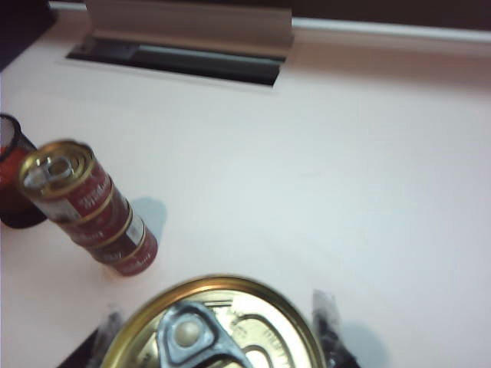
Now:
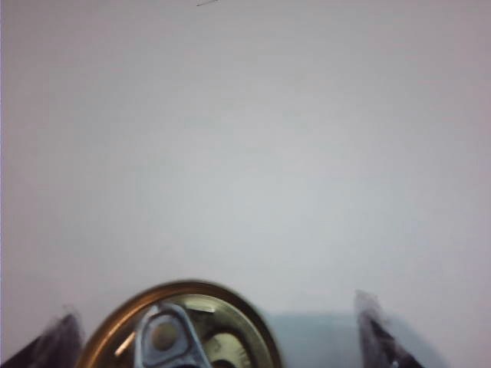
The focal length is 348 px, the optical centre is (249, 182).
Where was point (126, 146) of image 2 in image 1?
hidden
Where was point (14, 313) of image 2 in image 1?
out of view
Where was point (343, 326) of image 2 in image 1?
out of view
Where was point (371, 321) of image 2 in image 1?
on the gripper
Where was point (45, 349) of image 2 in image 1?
on the gripper
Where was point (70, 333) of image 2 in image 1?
on the gripper
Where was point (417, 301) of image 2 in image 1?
out of view
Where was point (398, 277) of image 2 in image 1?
out of view
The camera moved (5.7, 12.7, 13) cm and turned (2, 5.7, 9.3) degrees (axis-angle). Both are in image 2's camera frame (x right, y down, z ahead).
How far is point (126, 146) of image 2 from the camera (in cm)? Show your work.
Match in image 1: hidden, so can't triangulate
Estimated depth ~ 18.9 cm
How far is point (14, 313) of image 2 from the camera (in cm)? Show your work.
Match in image 1: out of view, so can't triangulate
Estimated depth ~ 14.3 cm
